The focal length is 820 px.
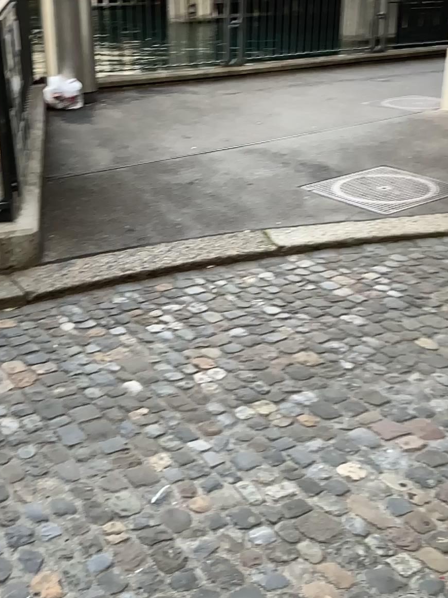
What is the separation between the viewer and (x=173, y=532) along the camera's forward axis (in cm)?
230

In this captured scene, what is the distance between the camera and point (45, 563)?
2.20 meters

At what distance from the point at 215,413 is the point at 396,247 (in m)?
2.10

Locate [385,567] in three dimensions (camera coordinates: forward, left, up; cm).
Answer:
(213, -42, -70)

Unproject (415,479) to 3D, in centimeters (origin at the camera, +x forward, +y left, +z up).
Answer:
(250, -59, -55)

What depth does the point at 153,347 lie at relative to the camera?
350cm

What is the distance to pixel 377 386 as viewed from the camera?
3.08 metres

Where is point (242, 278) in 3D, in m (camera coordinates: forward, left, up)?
(4.27, -0.10, 0.11)

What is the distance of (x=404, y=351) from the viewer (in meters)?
3.36

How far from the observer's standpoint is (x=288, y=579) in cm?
210

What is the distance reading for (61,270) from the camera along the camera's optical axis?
4287mm

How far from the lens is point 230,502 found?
7.96ft

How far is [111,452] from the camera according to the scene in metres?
2.72

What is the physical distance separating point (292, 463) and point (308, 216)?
2606mm
